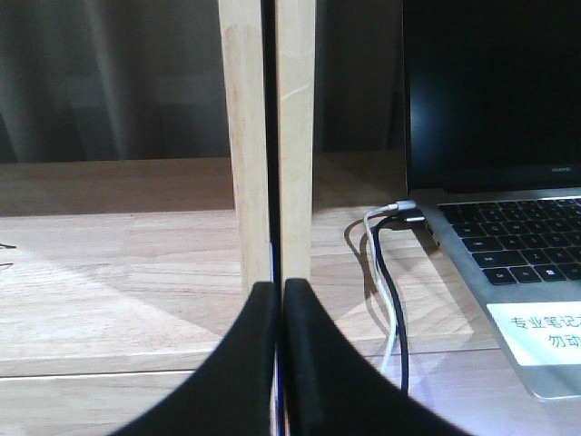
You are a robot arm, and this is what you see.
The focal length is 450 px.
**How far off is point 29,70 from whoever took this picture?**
around 60.0 cm

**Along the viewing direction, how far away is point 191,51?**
around 60.2 cm

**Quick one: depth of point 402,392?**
around 7.1 cm

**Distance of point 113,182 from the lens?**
around 50.3 cm

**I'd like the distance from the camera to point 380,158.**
around 54.1 cm

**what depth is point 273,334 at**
around 9.2 cm

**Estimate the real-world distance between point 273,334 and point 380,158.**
around 47.2 cm

